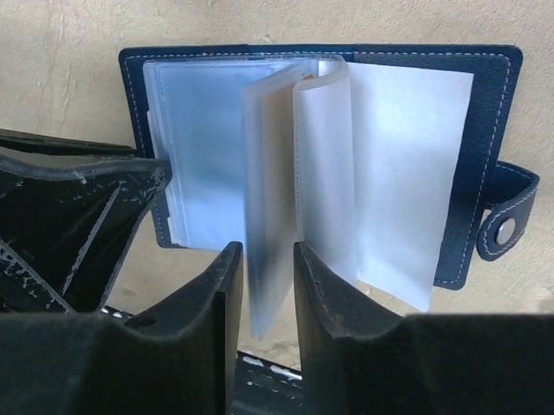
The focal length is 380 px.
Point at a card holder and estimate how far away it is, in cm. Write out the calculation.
Location: (491, 185)
Opposite edges: (172, 166), (517, 166)
Span in pixels = 517 - 172 = 345 px
Real span: about 14.7 cm
Depth = focal length * real span / span in pixels = 380 * 14.7 / 345 = 16.2 cm
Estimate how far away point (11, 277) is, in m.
0.102
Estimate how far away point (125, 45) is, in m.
0.170
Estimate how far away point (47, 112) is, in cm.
19.3
